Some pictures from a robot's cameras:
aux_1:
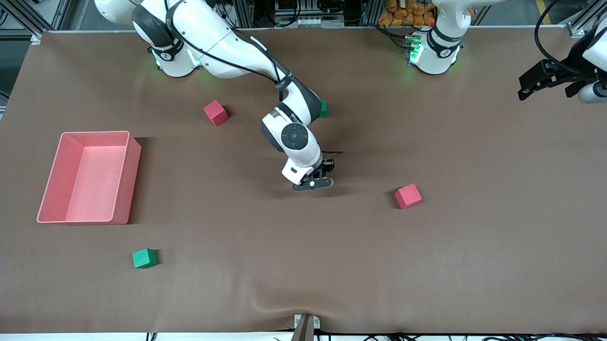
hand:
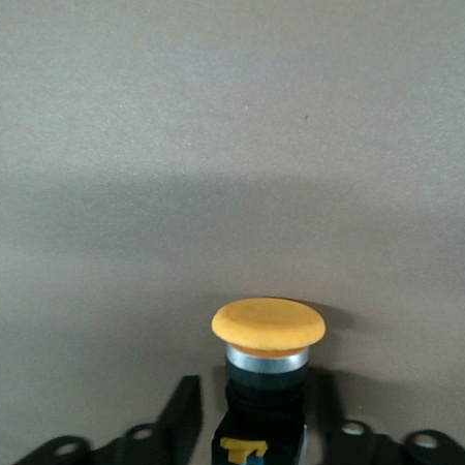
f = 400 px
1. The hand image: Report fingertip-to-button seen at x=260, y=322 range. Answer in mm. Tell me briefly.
My estimate: 47 mm.
